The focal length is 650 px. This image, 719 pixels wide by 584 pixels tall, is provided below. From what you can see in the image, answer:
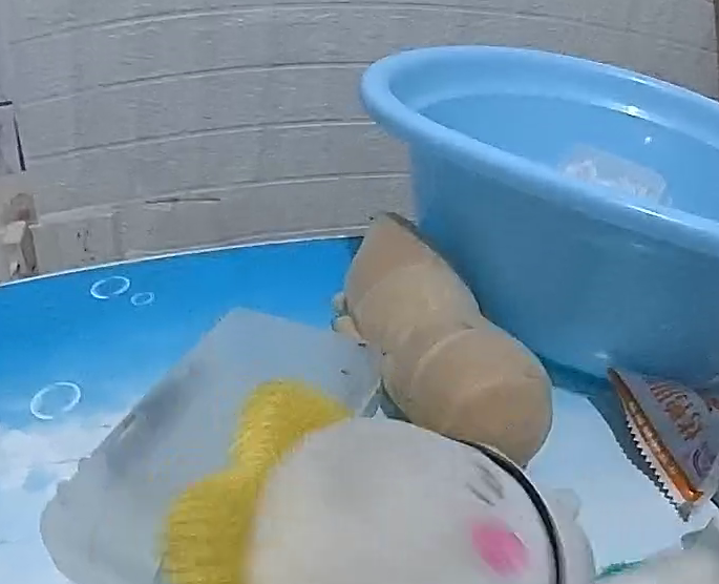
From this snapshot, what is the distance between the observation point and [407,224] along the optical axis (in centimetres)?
24.9

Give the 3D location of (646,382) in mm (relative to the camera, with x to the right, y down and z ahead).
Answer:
(102, 29, 212)

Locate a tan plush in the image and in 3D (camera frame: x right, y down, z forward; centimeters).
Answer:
(442, 341), at (2.6, 1.5, 19.9)

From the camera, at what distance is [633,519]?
19.1cm

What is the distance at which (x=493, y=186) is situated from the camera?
206 mm

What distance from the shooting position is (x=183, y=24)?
666 millimetres

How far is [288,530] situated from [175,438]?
0.285ft

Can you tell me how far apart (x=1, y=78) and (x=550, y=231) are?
2.248 ft

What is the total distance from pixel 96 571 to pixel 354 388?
3.75 inches

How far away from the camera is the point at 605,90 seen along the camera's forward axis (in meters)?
0.366

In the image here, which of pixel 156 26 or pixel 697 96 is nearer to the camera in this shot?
pixel 697 96

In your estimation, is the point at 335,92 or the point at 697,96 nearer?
the point at 697,96

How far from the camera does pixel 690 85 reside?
2.693ft

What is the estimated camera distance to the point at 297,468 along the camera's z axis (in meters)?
0.109

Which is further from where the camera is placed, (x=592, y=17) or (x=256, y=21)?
(x=592, y=17)

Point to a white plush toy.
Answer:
(388, 571)

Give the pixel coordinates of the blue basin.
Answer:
(610, 235)

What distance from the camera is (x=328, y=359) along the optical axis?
0.680ft

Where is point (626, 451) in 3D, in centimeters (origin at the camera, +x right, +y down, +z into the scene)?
(9.9, 5.6, 21.8)

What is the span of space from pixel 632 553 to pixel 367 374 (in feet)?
0.340
